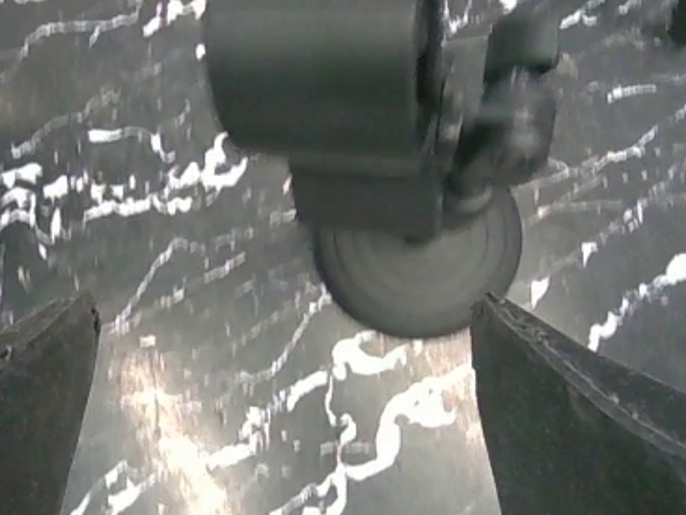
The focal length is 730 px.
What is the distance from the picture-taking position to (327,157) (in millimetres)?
155

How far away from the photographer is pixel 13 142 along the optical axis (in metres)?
0.397

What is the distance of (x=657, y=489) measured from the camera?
7.8 centimetres

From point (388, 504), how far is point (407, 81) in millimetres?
297

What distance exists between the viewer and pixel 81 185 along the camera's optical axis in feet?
1.300

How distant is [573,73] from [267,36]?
12.55 inches

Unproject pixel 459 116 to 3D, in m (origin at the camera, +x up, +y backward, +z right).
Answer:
(0.036, -0.187, 0.029)

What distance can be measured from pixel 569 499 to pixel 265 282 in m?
0.303

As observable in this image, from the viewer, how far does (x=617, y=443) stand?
0.087m

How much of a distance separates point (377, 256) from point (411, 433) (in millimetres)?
94

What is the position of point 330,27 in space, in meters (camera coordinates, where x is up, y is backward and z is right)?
(0.042, -0.131, -0.002)

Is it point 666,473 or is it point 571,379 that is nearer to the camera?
point 666,473

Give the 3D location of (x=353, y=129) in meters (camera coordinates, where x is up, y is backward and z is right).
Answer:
(0.026, -0.145, 0.002)

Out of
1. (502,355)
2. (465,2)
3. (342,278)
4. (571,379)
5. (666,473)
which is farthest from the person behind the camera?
(465,2)

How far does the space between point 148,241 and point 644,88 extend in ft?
0.940

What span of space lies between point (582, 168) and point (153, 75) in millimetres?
243

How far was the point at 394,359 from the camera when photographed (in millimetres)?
393

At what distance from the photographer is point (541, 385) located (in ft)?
0.363

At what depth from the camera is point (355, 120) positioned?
5.64 inches

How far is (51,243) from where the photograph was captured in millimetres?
393

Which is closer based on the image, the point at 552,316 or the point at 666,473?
the point at 666,473

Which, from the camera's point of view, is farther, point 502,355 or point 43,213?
point 43,213

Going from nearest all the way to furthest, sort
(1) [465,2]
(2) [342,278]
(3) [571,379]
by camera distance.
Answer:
(3) [571,379]
(2) [342,278]
(1) [465,2]
